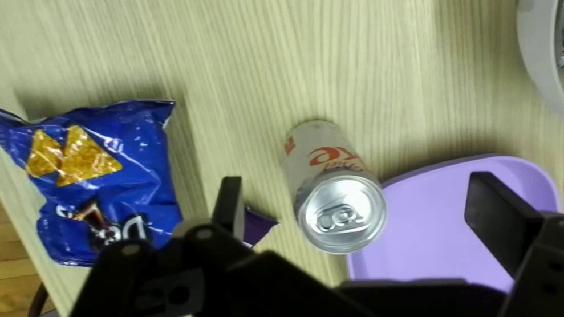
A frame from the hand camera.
5 cm — is the point at (451,292) closer than that to the camera?
=> no
14 cm — is the point at (54,145) closer than that to the camera?
=> no
20 cm — is the point at (408,211) closer than that to the camera?
=> no
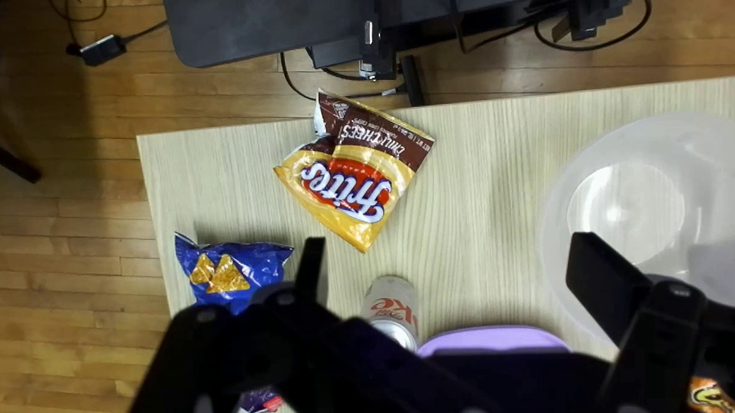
20 cm — is the point at (192,345) closer than that to the camera?
=> yes
94 cm — is the point at (344,199) closer than that to the camera?
=> yes
78 cm — is the point at (521,219) closer than that to the camera?
=> yes
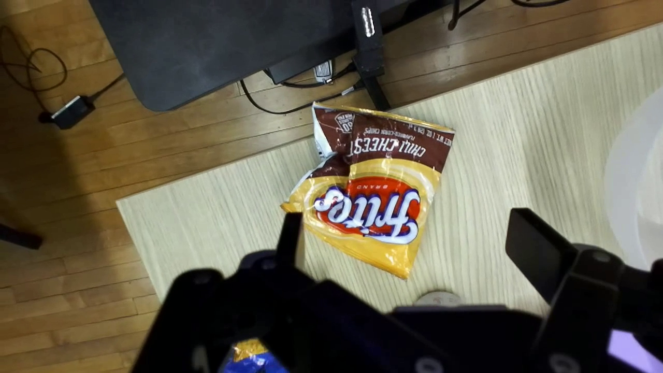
50 cm — is the point at (148,321) closer than that to the camera?
=> no
68 cm — is the point at (427,295) closer than that to the camera?
=> yes
70 cm — is the point at (142,324) closer than that to the camera?
=> no
